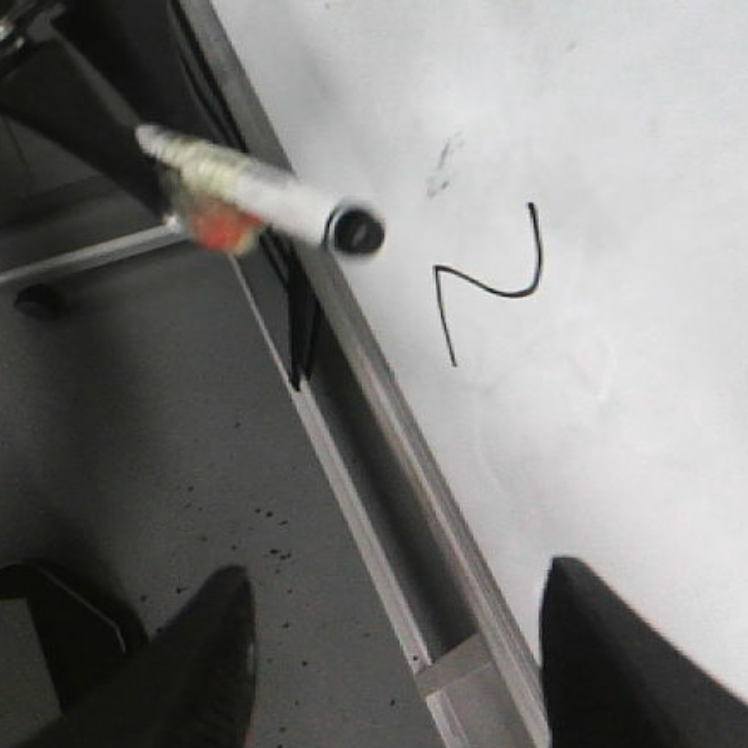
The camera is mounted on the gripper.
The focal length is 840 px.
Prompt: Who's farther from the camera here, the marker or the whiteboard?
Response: whiteboard

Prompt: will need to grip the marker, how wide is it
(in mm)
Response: 13

